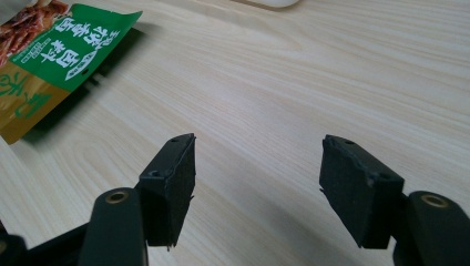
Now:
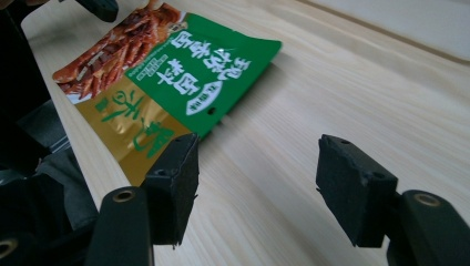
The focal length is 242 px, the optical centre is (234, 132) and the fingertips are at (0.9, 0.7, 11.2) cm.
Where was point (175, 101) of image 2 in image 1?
[57, 73]
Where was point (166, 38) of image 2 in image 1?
[51, 25]
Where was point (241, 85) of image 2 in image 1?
[109, 49]
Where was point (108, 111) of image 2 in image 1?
out of view
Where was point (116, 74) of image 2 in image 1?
[1, 61]
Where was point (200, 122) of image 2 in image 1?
[74, 82]
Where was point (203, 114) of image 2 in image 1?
[78, 76]
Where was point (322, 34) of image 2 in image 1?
[183, 6]
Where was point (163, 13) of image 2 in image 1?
[51, 8]
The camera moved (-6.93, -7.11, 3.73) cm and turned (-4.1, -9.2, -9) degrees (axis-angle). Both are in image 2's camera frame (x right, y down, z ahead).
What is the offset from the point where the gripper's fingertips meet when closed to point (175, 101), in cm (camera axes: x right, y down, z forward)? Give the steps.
Match in image 1: (57, 73)
Lens distortion: small
Corrected for the turn = (57, 73) rotated by (4.1, 9.2, 9) degrees = (119, 38)
Disparity in y = 38 − 101 = -63 px
Pixels from centre = 38 − 132 = -94 px
Depth = (focal length × move down − pixels from centre × move ahead) ÷ disparity = (242 × (-7.11) − (-94) × 3.73) ÷ (-63) = (-1720.62 − (-350.62)) ÷ (-63) = -1370 ÷ (-63) = 21.7 cm
Right of the camera = (x − centre x) × depth ÷ focal length = (175 − 234) × 21.7 ÷ 242 = -5.3 cm
Down from the camera = (y − centre y) × depth ÷ focal length = (101 − 132) × 21.7 ÷ 242 = -2.8 cm
Offset = (right, down, depth) − fingertips = (-5.3, -2.8, 21.7) − (0.9, 0.7, 11.2) = (-6.2, -3.5, 10.5) cm
Between the fingers? no
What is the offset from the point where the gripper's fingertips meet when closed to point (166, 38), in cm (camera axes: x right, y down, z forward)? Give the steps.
Match in image 1: (51, 25)
Lens distortion: small
Corrected for the turn = (51, 25) rotated by (4.1, 9.2, 9) degrees = (119, -8)
Disparity in x = 119 − 166 = -47 px
Pixels from centre = 119 − 234 = -115 px
Depth = (focal length × move right − pixels from centre × move ahead) ÷ disparity = (242 × (-6.93) − (-115) × 3.73) ÷ (-47) = (-1677.06 − (-428.95)) ÷ (-47) = -1248.11 ÷ (-47) = 26.6 cm
Right of the camera ≈ -7.5 cm
Down from the camera ≈ -10.5 cm
Offset = (right, down, depth) − fingertips = (-7.5, -10.5, 26.6) − (0.9, 0.7, 11.2) = (-8.4, -11.2, 15.4) cm
Between the fingers? no
